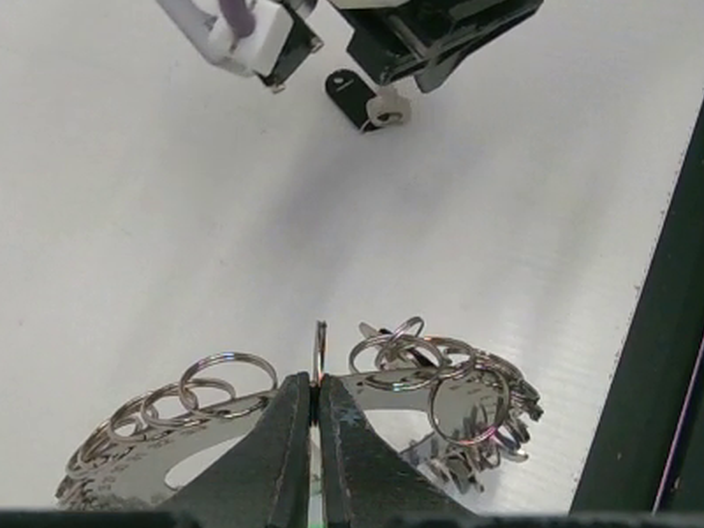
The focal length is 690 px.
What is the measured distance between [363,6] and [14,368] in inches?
10.60

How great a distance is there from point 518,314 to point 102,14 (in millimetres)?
336

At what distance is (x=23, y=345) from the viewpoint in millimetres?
373

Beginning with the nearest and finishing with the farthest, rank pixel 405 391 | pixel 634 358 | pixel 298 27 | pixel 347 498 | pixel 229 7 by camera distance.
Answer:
pixel 347 498
pixel 405 391
pixel 229 7
pixel 298 27
pixel 634 358

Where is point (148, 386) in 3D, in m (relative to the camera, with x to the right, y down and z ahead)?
(-0.107, 0.064, 0.357)

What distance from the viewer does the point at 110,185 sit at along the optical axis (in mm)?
410

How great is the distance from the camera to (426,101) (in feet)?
1.341

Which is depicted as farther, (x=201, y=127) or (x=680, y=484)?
(x=201, y=127)

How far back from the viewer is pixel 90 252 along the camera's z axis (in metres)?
0.393

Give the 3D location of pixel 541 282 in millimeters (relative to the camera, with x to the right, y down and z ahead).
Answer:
(97, 10, 359)

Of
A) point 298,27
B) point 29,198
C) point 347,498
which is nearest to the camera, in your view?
point 347,498

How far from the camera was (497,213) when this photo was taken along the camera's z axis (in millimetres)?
377

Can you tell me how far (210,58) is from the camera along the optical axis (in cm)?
22.6

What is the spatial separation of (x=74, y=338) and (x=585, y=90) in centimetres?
31.7

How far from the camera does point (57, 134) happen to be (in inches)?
16.92

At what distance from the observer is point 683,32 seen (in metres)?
0.410

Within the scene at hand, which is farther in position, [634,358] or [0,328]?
[0,328]

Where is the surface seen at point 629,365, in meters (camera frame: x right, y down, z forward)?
(0.135, 0.050, 0.340)

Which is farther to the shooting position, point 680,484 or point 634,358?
point 634,358

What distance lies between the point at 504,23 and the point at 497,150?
9.7cm

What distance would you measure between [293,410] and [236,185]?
29.7cm

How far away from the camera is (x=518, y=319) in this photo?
1.156 feet

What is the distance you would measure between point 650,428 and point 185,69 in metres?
0.336
